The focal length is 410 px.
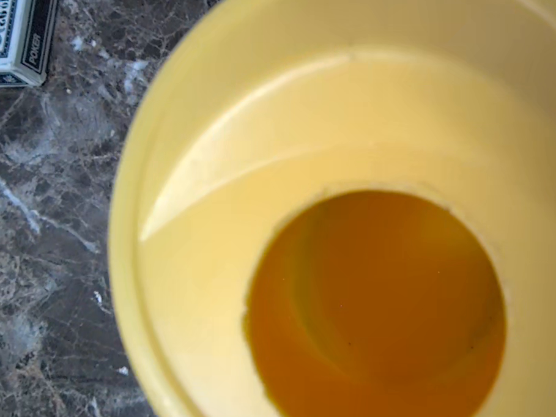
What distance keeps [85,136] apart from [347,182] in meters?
0.235

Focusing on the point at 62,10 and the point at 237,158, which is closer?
the point at 237,158

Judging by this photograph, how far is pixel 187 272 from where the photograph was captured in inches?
2.52

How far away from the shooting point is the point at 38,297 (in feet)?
0.809

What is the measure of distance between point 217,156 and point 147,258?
1.8 centimetres

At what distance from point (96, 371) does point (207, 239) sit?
19.5 centimetres

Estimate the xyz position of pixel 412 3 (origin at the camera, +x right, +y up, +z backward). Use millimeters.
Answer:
(19, 26, -56)

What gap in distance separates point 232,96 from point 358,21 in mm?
20

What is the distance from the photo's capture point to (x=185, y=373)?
64mm

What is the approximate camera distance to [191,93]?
0.065 meters

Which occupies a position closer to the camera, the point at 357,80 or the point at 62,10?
the point at 357,80

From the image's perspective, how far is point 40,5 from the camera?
277 mm

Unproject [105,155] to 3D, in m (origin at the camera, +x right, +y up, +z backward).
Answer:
(-0.090, 0.025, -0.252)

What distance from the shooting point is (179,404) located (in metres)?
0.064

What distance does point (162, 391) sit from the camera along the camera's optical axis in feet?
0.214

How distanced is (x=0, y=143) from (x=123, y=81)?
8.1 cm

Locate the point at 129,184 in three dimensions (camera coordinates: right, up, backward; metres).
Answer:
(-0.022, 0.003, -0.069)

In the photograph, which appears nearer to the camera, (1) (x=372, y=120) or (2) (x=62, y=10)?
(1) (x=372, y=120)

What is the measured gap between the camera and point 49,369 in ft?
0.770

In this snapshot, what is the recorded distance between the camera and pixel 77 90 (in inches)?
10.57

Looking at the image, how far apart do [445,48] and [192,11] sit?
0.226m
